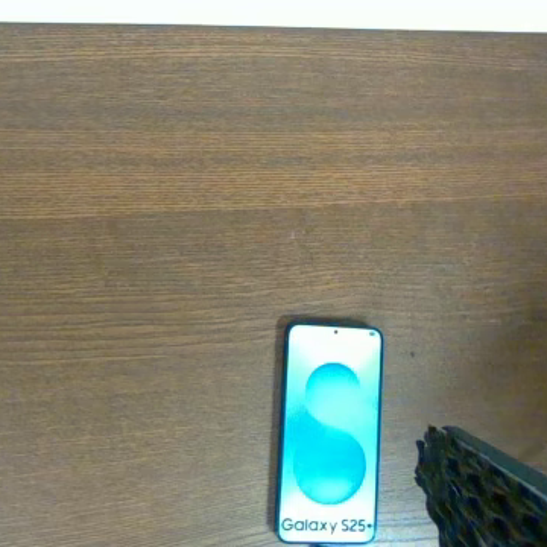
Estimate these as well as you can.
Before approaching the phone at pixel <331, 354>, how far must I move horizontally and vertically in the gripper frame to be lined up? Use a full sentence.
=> Aligning the claw with the phone at pixel <331, 354> in gripper coordinates takes 9.7 cm right and 14.5 cm down.
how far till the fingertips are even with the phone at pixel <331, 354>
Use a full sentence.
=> The phone at pixel <331, 354> lies ahead of the gripper tips, along the gripper axis, by 23.6 cm.
